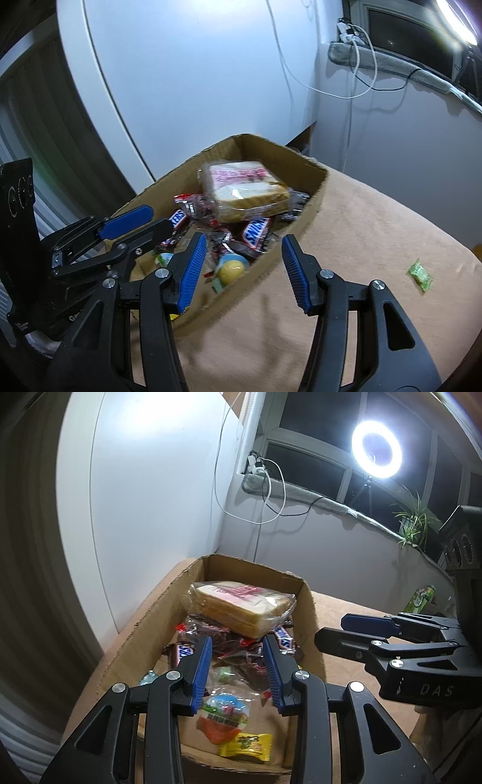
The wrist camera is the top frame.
Q1. Compute the norm of the vector from the surface at (301, 121) to the yellow ball-shaped sweet at pixel (231, 270). Report lengths in centimetres.
A1. 55.1

Q2. How much distance separates the camera from the yellow ball-shaped sweet at pixel (231, 270) (centimetres)?
A2. 15.7

Q3. Judge whether the wrapped sandwich at pixel (244, 190) lies more than 10cm away from the camera.
A3. yes

Q4. From the camera, how far is the surface at (236, 248) (centimetres)?
A4. 17.4

Q5. Which is closer to where the photo was taken from, the surface at (373, 178) or the surface at (221, 203)?
A5. surface at (221, 203)

Q6. How far off is the surface at (284, 208) from whoever took this picture (centimetres)?
A6. 19.5

Q7. Which one is closer up, the surface at (317, 241) or the surface at (301, 121)?
A7. surface at (317, 241)

Q8. depth from camera for the surface at (349, 231)
Report lengths in centimetres.
A8. 20.3

